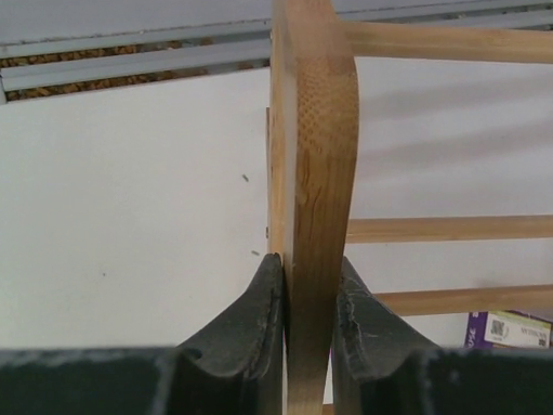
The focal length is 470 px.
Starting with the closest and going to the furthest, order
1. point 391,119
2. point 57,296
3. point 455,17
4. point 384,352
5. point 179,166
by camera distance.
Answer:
point 384,352 → point 57,296 → point 179,166 → point 391,119 → point 455,17

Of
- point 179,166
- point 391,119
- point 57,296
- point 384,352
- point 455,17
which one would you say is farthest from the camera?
point 455,17

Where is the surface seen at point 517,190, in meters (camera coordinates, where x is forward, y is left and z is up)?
(0.446, -0.242, 0.017)

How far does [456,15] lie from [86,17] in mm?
378

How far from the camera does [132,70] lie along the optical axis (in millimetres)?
387

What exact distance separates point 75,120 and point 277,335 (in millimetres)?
318

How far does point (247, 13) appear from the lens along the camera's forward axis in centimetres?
43.9

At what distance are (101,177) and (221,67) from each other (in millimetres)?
142

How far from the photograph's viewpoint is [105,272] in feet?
1.132

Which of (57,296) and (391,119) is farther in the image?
(391,119)

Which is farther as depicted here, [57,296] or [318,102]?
[57,296]

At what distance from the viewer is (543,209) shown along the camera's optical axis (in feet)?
1.478

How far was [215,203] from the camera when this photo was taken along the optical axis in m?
0.372

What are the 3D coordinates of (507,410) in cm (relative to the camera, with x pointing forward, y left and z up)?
(3.0, -1.6, -1.4)

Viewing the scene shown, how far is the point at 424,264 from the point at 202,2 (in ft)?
0.983

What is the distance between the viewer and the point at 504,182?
44.4cm

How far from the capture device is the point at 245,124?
0.388 metres

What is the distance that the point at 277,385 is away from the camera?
8.5 cm

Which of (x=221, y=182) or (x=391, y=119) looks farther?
(x=391, y=119)

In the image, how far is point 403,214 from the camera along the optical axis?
0.410 metres

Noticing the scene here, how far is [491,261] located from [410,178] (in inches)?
4.47

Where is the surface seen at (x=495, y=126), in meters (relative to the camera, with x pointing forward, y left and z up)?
(0.452, -0.221, 0.082)

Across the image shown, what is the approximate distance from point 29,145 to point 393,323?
33.1 cm
